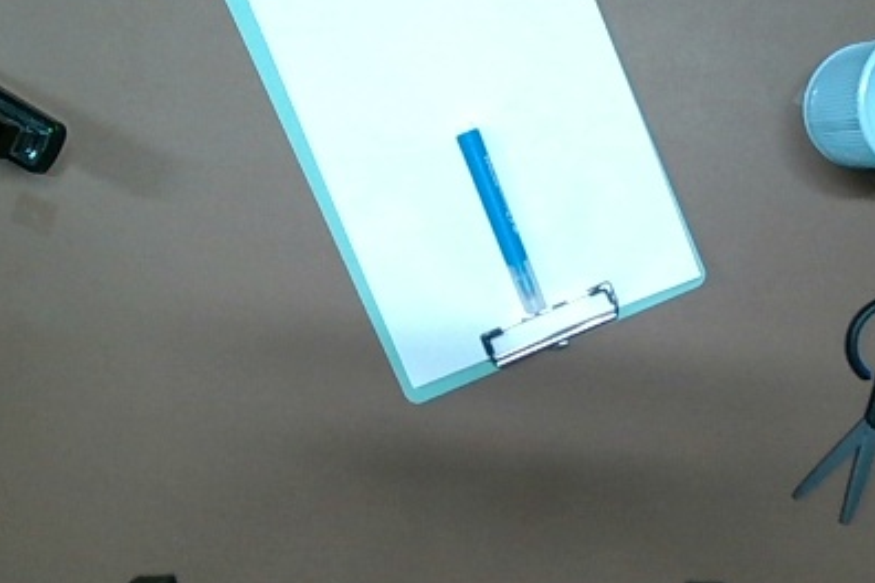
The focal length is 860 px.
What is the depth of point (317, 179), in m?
0.578
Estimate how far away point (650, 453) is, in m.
0.596
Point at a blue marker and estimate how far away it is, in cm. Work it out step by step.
Location: (473, 146)
Edges: (466, 131), (536, 312)
Span in the image = √((536 - 466)² + (312 - 131)²) = 194 px
True span ≈ 13.0 cm
Distance from the camera = focal length × true span / span in the image = 860 × 13.0 / 194 = 57.6 cm
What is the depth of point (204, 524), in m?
0.611
